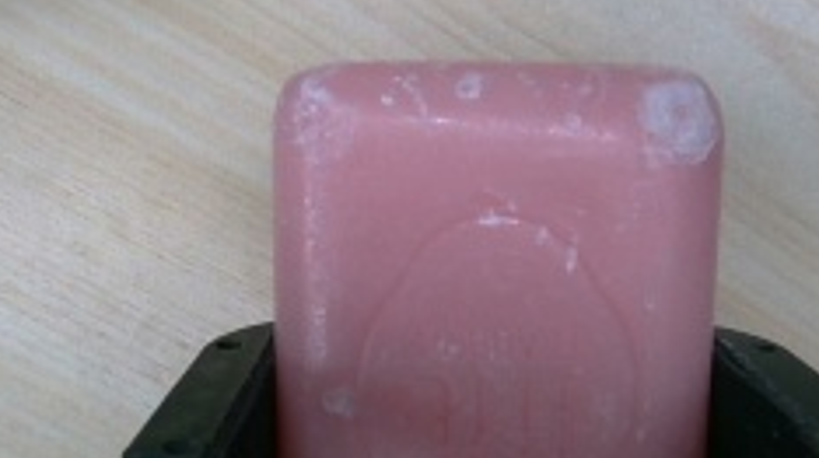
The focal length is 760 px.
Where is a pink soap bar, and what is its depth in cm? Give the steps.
Position in the image: (498, 187)
Opposite edges: (278, 375), (708, 375)
Span in pixels = 708 - 278 = 430 px
Real span: about 4.8 cm
Distance from the camera = focal length * real span / span in pixels = 760 * 4.8 / 430 = 8.5 cm
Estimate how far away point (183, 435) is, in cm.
7.2
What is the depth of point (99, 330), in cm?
15.3
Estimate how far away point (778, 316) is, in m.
0.15
